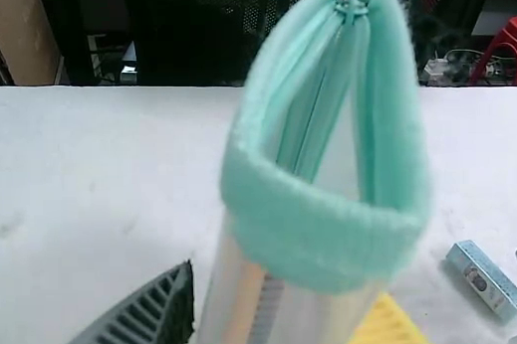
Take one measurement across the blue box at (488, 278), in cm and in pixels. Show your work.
Physical span: about 2.1 cm
Edge pixels: (475, 291), (499, 268)
Apparent span = sqrt((499 - 475)^2 + (291 - 268)^2) = 33 px
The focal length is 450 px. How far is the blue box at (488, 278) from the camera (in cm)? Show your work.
Depth = focal length * physical span / apparent span = 450 * 2.1 / 33 = 28.6 cm
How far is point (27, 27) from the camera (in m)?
1.084
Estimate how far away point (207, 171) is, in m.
0.387
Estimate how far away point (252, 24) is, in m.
0.589
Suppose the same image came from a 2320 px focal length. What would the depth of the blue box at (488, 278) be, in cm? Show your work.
Depth = focal length * physical span / apparent span = 2320 * 2.1 / 33 = 147.6 cm
